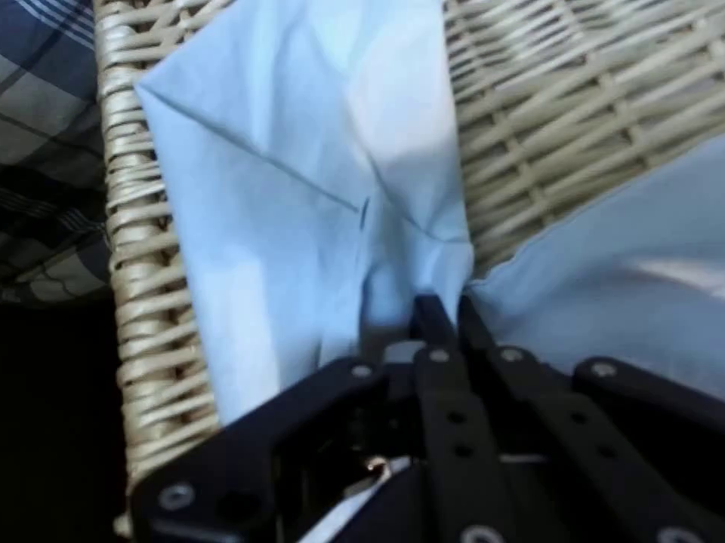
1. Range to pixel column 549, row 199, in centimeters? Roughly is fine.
23 centimeters.
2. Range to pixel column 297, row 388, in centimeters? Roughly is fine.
11 centimeters.
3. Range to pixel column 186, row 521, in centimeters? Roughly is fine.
8 centimeters.
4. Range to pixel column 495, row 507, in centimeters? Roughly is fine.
7 centimeters.
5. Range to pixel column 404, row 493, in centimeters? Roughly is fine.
9 centimeters.
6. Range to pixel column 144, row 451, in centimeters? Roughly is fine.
21 centimeters.
